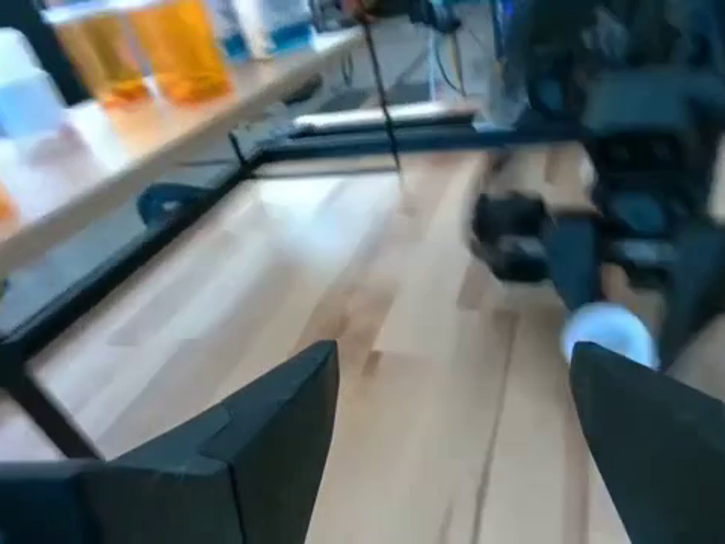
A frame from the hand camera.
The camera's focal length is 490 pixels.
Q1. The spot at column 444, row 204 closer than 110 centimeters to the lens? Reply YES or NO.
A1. YES.

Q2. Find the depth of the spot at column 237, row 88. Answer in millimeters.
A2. 339

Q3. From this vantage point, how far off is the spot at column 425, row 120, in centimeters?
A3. 59.2

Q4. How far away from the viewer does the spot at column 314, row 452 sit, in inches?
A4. 3.5

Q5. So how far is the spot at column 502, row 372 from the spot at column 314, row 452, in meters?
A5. 0.201

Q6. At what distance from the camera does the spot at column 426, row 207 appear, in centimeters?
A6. 45.2

